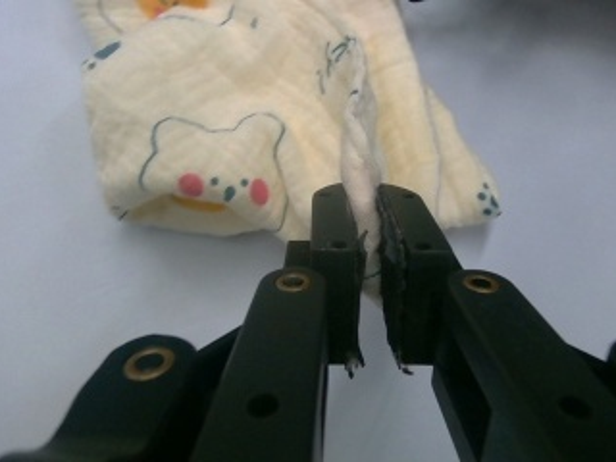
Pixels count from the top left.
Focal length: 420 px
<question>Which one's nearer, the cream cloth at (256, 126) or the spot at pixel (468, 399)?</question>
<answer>The spot at pixel (468, 399) is in front.</answer>
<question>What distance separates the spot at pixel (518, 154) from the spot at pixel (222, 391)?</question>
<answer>~0.196 m</answer>
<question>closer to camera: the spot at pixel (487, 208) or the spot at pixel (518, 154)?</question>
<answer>The spot at pixel (487, 208) is nearer the lens.</answer>
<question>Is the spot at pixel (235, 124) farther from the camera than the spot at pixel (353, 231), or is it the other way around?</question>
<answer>The spot at pixel (235, 124).</answer>
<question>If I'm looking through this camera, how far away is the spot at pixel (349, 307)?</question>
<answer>It's 0.086 m away.</answer>
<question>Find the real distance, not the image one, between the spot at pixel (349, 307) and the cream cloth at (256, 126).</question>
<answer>It's about 0.077 m.</answer>
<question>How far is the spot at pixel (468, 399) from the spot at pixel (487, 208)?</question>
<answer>Estimated: 0.107 m.</answer>
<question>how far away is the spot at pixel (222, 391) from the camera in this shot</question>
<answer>The spot at pixel (222, 391) sits about 0.054 m away.</answer>
